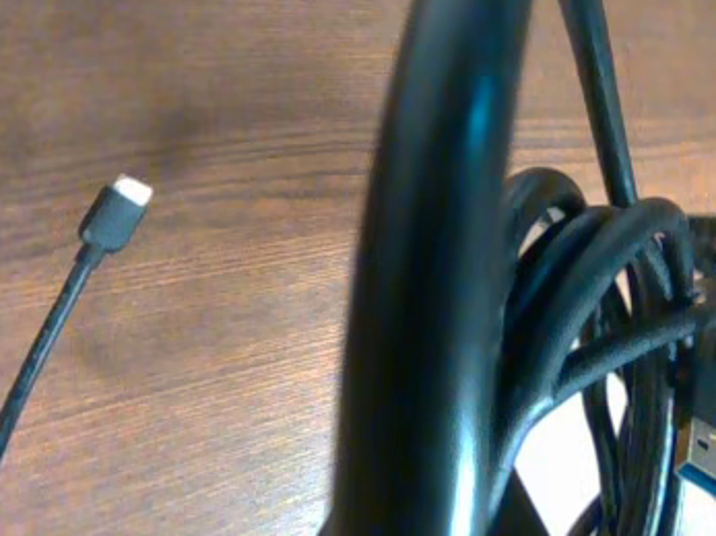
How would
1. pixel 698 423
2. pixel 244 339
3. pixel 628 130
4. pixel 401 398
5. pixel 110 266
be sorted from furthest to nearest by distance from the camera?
pixel 628 130
pixel 244 339
pixel 110 266
pixel 698 423
pixel 401 398

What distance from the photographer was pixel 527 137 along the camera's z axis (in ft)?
1.274

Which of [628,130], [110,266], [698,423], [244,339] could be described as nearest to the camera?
[698,423]

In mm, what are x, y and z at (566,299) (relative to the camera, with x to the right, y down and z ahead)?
(29, 4, 91)

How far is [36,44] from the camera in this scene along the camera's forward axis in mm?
276

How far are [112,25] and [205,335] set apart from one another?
0.440 ft

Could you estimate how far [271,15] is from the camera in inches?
12.58

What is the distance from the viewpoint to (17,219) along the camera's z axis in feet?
0.890

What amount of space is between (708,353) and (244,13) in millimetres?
246

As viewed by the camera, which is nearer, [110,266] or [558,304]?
[558,304]

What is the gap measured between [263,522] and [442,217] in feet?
0.944

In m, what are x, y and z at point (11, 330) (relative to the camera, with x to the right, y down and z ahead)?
(-0.127, 0.023, 0.269)

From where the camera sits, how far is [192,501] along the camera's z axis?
0.968ft

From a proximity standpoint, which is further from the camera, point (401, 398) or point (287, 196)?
point (287, 196)

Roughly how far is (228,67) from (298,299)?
110 millimetres

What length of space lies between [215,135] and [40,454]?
14.5 centimetres

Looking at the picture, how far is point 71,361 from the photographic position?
27.7 centimetres

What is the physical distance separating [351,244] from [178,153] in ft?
0.294

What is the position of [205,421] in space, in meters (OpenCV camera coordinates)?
(-0.064, 0.065, 0.299)

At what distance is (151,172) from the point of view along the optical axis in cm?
29.3

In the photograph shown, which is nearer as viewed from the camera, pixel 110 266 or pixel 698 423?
pixel 698 423

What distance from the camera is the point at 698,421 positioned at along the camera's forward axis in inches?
7.59

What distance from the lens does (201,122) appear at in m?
0.303
